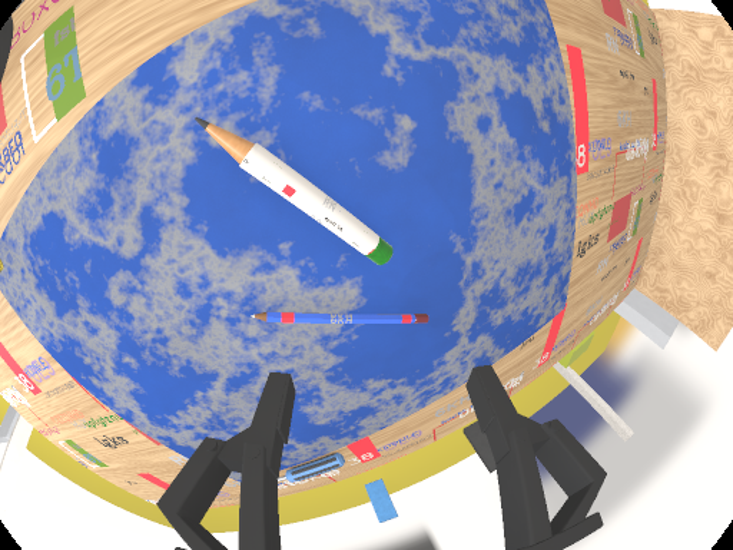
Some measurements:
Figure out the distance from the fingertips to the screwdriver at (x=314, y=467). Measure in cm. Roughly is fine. That's about 24 cm.
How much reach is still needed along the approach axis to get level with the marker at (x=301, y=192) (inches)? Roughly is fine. Still 2 in.
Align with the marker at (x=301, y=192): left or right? Going by the photo, left.
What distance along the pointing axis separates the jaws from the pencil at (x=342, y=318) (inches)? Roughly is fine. About 3 in, forward only.
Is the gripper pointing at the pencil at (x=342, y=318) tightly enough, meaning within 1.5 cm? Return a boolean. false
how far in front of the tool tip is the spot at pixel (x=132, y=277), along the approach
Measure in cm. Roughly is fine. Approximately 4 cm.
